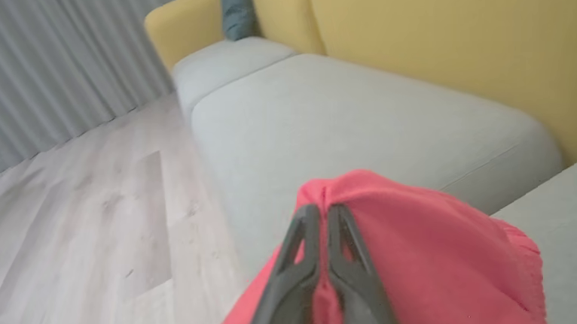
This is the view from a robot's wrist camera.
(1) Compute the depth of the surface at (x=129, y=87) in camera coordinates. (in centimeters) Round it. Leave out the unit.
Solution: 343
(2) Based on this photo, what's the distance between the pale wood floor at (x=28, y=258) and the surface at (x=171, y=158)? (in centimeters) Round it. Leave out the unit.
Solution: 79
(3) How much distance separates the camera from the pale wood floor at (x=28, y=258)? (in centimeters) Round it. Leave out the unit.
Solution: 168
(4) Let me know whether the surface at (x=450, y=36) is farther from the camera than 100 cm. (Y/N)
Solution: N
